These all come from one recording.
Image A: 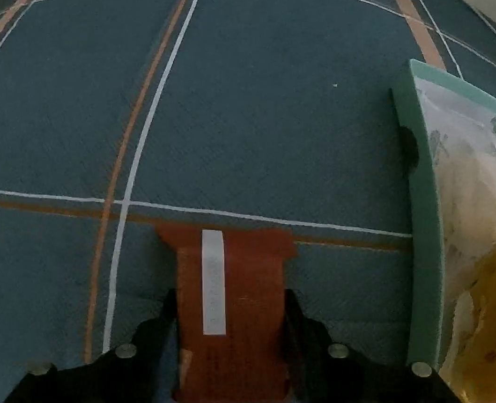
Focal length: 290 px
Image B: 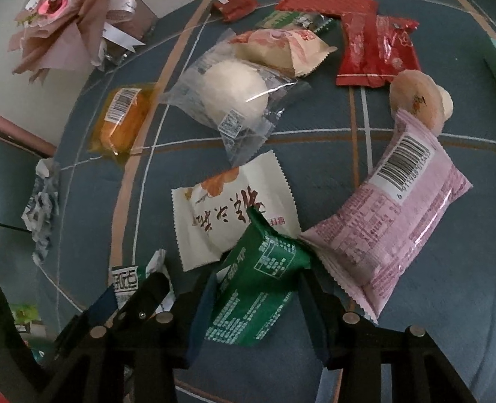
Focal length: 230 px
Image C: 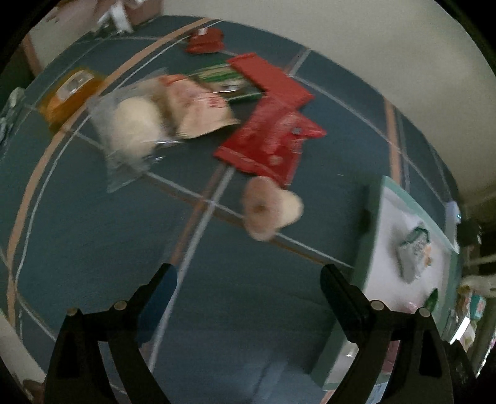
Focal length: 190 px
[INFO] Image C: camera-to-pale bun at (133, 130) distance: 0.116 m
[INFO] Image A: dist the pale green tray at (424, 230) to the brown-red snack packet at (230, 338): 0.106 m
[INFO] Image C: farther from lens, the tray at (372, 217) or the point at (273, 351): the tray at (372, 217)
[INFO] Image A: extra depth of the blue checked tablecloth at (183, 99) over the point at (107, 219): 0.025 m
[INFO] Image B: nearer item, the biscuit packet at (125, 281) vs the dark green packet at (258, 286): the dark green packet
